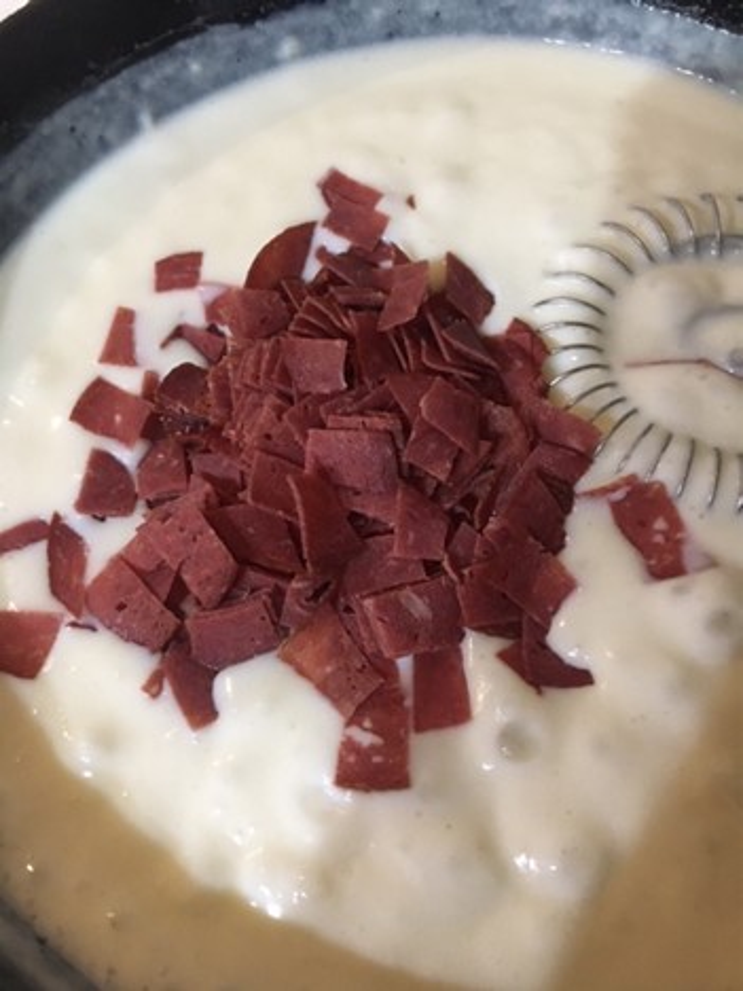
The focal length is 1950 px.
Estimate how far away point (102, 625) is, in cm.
39.5
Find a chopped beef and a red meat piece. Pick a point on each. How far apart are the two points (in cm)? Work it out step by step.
Chopped beef: pixel (331, 488), depth ≈ 38.6 cm
Red meat piece: pixel (331, 661), depth ≈ 37.7 cm
Difference across the image ≈ 3.4 cm
Depth difference = 38.6 - 37.7 = 0.9 cm
Total distance = sqrt(difference across the image^2 + depth difference^2) = sqrt(3.4^2 + 0.9^2) = 3.5 cm
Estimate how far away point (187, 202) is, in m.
0.459
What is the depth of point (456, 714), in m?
0.377
